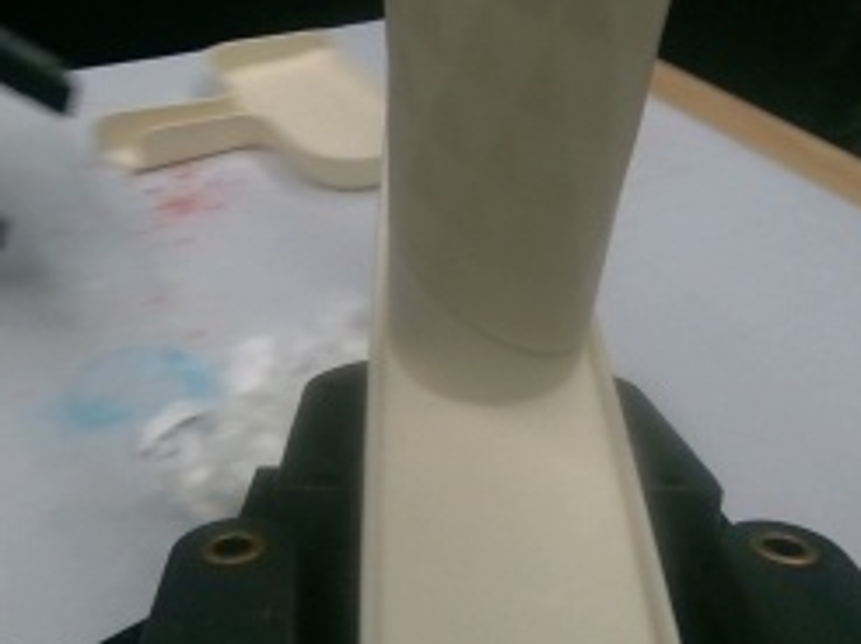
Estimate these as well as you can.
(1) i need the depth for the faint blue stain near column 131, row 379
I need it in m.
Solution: approximately 0.291 metres
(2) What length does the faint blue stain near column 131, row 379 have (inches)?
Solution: approximately 2.1 inches
